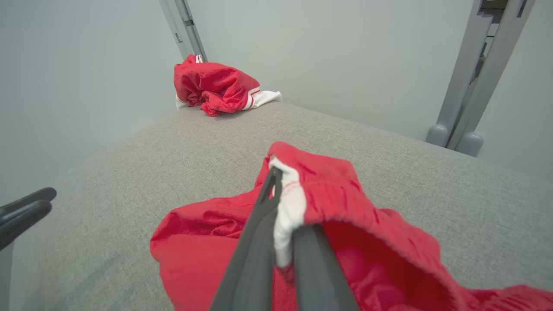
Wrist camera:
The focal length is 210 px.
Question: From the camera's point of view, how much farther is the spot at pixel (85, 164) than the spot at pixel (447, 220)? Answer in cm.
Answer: 20.6

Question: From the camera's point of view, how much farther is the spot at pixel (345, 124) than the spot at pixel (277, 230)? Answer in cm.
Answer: 28.4

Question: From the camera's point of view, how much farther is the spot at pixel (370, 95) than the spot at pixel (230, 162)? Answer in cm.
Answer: 27.1

